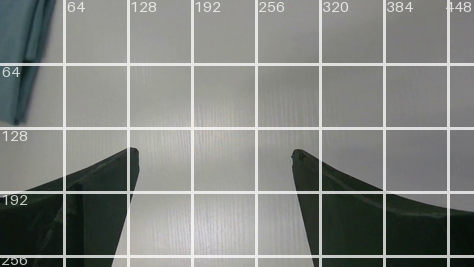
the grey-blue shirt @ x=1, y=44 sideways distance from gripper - Left by 32.3 centimeters
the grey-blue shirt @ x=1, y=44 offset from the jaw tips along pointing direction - 24.7 centimeters
